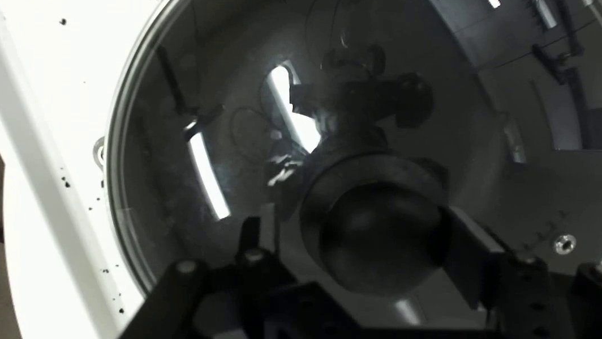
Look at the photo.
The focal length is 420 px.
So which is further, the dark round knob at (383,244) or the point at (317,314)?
The more distant is the dark round knob at (383,244).
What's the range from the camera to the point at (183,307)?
It's 3.8 inches away.
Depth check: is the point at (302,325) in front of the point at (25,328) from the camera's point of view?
yep
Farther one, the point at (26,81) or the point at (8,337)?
The point at (8,337) is more distant.
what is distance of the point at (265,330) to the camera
4.0 inches or so.
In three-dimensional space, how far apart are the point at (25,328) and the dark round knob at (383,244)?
About 15.2 inches.
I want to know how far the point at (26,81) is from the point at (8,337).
Approximately 56.4 inches.
